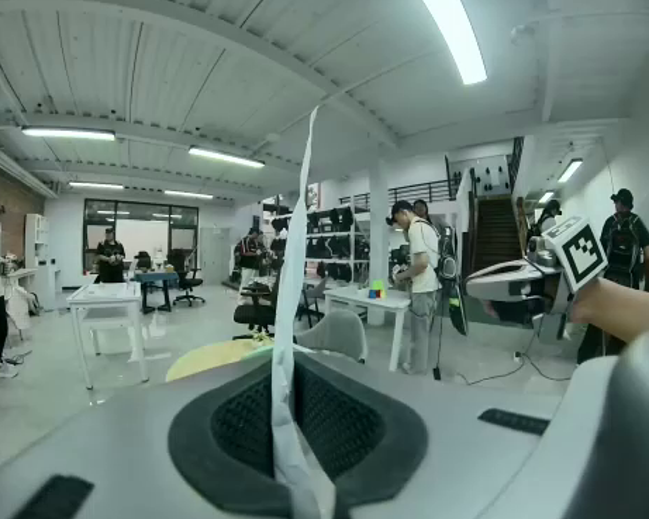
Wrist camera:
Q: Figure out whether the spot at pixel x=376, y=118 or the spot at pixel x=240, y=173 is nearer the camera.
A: spot at pixel x=376, y=118
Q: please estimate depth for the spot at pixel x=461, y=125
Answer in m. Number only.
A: 2.47
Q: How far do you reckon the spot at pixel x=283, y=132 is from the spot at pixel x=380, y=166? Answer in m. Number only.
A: 1.61
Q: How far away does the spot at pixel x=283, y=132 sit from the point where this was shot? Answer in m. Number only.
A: 2.77
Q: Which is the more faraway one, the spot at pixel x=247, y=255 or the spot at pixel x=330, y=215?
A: spot at pixel x=247, y=255
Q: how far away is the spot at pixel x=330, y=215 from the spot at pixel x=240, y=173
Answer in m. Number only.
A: 2.49
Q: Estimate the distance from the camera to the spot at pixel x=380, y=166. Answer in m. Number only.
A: 3.29
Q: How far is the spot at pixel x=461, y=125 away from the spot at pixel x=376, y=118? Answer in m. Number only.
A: 1.21
